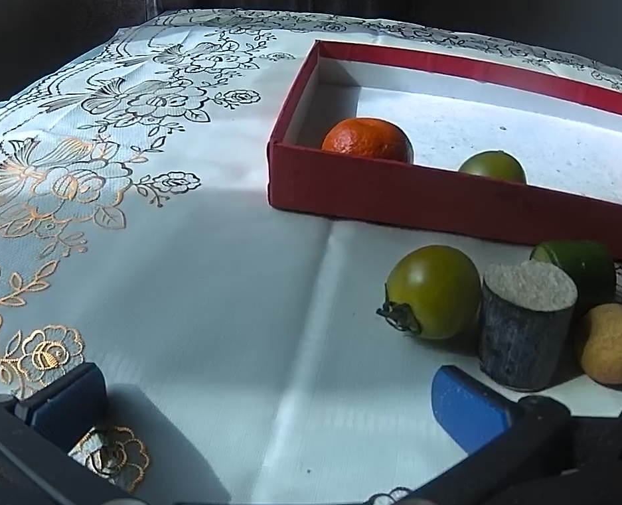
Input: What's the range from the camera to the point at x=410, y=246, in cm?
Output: Maybe 21.6 centimetres.
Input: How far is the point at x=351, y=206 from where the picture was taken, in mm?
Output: The point at x=351, y=206 sits about 221 millimetres away.
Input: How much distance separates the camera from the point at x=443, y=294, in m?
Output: That's 0.155 metres.
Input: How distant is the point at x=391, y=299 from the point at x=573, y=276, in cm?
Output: Roughly 7.0 centimetres in a straight line.
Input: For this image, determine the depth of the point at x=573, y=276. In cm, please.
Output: Looks like 16.3 centimetres.
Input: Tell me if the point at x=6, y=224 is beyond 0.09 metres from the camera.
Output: Yes
